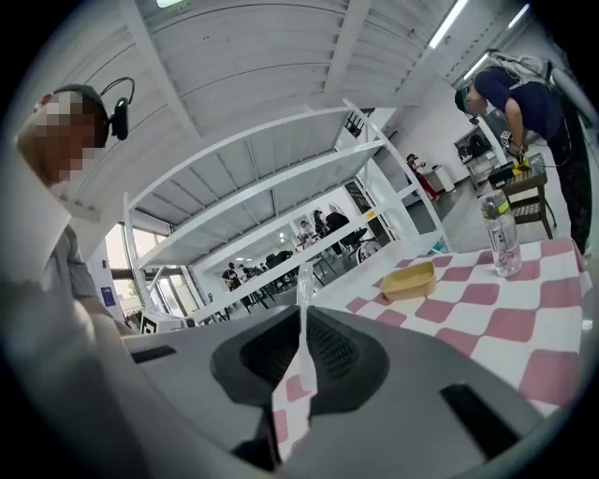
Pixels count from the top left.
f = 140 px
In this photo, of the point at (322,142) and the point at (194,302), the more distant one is the point at (194,302).
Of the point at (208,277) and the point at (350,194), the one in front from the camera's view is the point at (350,194).
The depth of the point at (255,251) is six hundred centimetres.
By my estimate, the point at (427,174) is three hundred twenty-six centimetres from the camera.
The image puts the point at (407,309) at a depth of thirty centimetres.
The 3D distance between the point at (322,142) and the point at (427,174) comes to four hundred twenty-five centimetres.
